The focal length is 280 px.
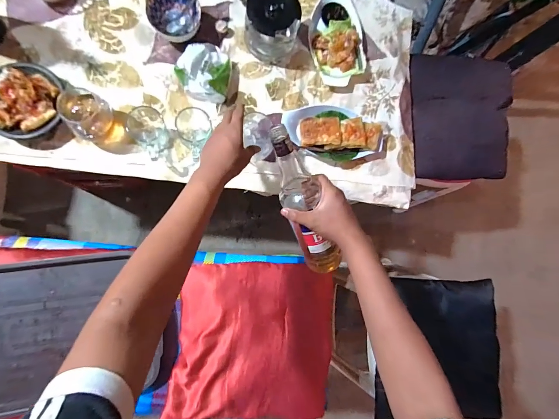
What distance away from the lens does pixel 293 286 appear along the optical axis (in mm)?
657

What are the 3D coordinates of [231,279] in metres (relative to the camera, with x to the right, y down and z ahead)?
(-0.110, 0.158, 0.625)

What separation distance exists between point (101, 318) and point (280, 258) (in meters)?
0.49

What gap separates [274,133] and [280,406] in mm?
593

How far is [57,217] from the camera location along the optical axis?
1021 millimetres

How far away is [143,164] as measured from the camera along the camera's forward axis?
0.60 meters

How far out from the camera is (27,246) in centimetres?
61.3

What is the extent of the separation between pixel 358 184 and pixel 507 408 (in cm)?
140.4

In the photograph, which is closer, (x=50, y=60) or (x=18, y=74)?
(x=18, y=74)

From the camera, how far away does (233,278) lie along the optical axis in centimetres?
62.9

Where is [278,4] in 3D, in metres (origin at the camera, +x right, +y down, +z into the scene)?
(-0.003, -0.420, 0.594)

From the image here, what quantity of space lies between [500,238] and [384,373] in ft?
4.76

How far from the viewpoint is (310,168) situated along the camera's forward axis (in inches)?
26.92

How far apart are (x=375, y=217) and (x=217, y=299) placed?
800mm

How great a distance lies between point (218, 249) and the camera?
3.531 feet

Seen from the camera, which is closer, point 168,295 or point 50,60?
point 168,295

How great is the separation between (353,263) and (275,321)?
0.949 ft

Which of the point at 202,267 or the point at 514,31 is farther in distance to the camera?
the point at 514,31

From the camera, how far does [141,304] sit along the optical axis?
267 millimetres

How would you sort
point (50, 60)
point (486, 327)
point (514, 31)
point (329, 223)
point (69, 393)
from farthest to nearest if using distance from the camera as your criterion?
point (514, 31) > point (486, 327) > point (50, 60) > point (329, 223) > point (69, 393)

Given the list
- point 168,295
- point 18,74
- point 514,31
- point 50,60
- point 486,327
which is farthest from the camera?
point 514,31

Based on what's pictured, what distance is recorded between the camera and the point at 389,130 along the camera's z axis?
2.347 feet

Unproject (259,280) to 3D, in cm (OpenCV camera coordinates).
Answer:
(-4.8, 16.5, 64.4)
